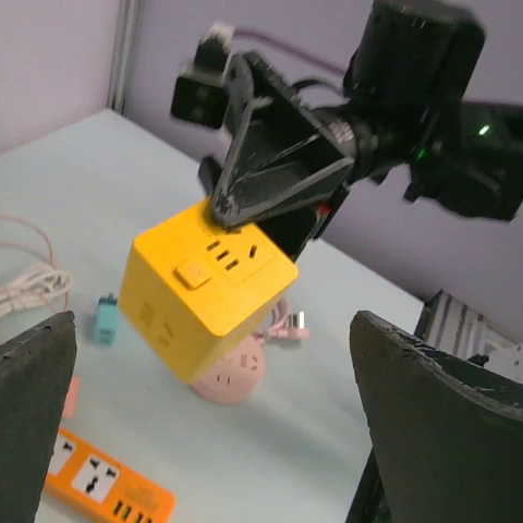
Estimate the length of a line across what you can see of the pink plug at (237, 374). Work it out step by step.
True size ≈ 9.2 cm
Opposite edges: (208, 399), (263, 353)
Size in pixels = √((263 − 208)² + (399 − 353)²) = 72 px
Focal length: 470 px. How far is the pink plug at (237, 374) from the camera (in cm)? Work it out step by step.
Depth = focal length × true size ÷ size in pixels = 470 × 9.2 ÷ 72 = 60.1 cm
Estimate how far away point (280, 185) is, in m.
0.242
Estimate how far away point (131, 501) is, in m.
0.438
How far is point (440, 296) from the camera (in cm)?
82.3
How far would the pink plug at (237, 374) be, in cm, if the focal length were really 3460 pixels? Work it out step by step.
Depth = focal length × true size ÷ size in pixels = 3460 × 9.2 ÷ 72 = 442.1 cm
